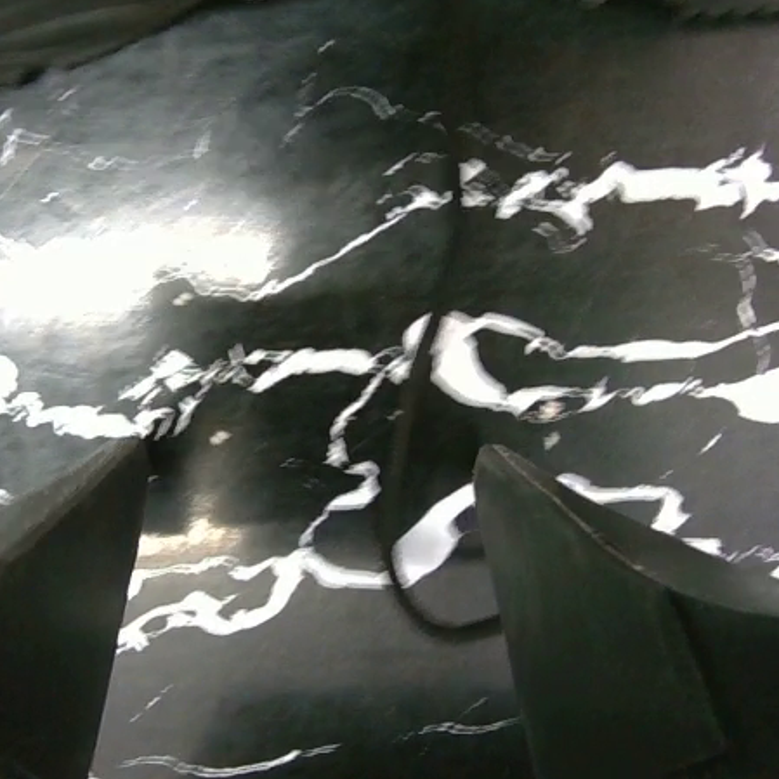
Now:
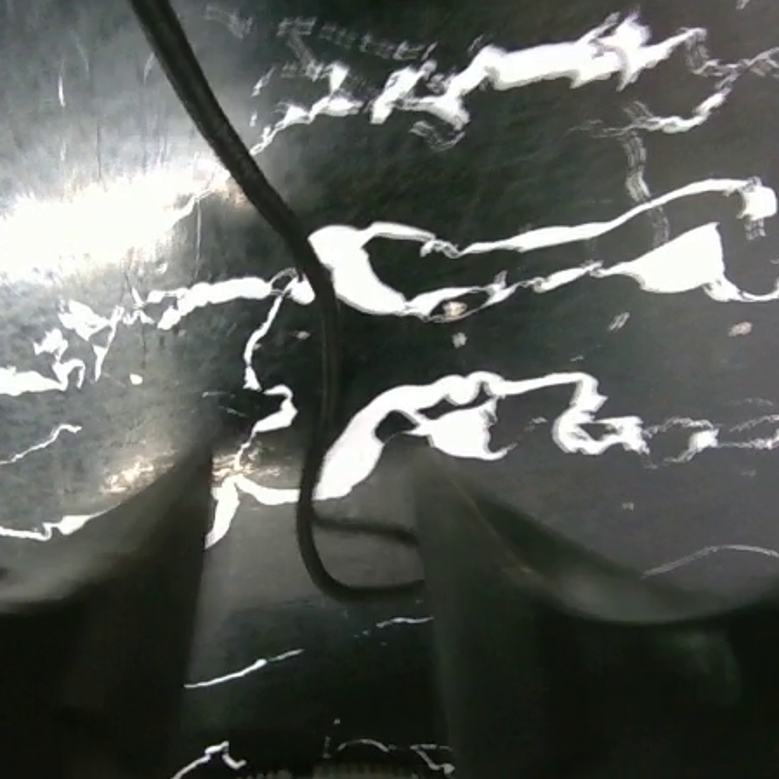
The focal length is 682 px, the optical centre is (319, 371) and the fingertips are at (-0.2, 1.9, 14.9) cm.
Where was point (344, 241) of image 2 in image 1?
[453, 328]
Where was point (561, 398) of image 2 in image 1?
[645, 511]
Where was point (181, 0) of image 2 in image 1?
[336, 78]
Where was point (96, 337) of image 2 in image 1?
[185, 390]
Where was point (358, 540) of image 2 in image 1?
[418, 635]
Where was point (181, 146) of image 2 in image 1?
[311, 213]
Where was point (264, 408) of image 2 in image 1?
[342, 486]
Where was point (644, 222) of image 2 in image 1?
[748, 349]
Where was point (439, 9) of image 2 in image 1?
[578, 121]
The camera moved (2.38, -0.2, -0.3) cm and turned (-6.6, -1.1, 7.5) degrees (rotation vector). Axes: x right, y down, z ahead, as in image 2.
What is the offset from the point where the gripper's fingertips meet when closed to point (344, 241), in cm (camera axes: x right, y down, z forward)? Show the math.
Match in image 1: (453, 328)
Lens distortion: small
Without the rotation = (453, 328) rotated by (6.6, 1.1, -7.5) degrees = (457, 230)
Disparity in x = 457 − 344 = 113 px
Pixels from centre = 457 − 319 = 138 px
Depth = (focal length × move right − pixels from centre × move ahead) / disparity = (682 × 2.38 − 138 × (-0.3)) / 113 = (1623.16 − (-41.4)) / 113 = 1664.56 / 113 = 14.7 cm
Right of the camera = (x − centre x) × depth / focal length = (344 − 319) × 14.7 / 682 = 0.5 cm
Down from the camera = (y − centre y) × depth / focal length = (241 − 371) × 14.7 / 682 = -2.8 cm
From the fingertips = (right, down, depth) − fingertips = (0.5, -2.8, 14.7) − (-0.2, 1.9, 14.9) = (0.7, -4.7, -0.2) cm
Between the fingers? no
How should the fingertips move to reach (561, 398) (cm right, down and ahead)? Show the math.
Match in image 1: (645, 511)
Lens distortion: small
Without the rotation = (645, 511) rotated by (6.6, 1.1, -7.5) degrees = (667, 388)
Disparity in x = 667 − 561 = 106 px
Pixels from centre = 667 − 319 = 348 px
Depth = (focal length × move right − pixels from centre × move ahead) / disparity = (682 × 2.38 − 348 × (-0.3)) / 106 = (1623.16 − (-104.4)) / 106 = 1727.56 / 106 = 16.3 cm
Right of the camera = (x − centre x) × depth / focal length = (561 − 319) × 16.3 / 682 = 5.8 cm
Down from the camera = (y − centre y) × depth / focal length = (398 − 371) × 16.3 / 682 = 0.6 cm
From the fingertips = (right, down, depth) − fingertips = (5.8, 0.6, 16.3) − (-0.2, 1.9, 14.9) = (6.0, -1.3, 1.4) cm
Between the fingers? no
